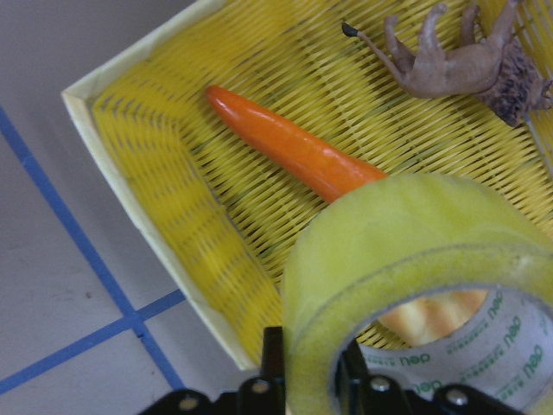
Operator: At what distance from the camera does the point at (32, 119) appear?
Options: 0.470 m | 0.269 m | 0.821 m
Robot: 0.269 m
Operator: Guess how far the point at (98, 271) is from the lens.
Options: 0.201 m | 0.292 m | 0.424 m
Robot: 0.292 m
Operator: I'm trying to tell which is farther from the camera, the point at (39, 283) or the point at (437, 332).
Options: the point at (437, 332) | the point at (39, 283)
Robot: the point at (39, 283)
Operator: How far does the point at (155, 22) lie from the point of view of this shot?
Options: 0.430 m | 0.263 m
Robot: 0.263 m
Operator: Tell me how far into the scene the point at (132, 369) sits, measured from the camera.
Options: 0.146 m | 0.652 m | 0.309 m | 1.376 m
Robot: 0.309 m
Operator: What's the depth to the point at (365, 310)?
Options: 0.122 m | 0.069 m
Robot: 0.122 m
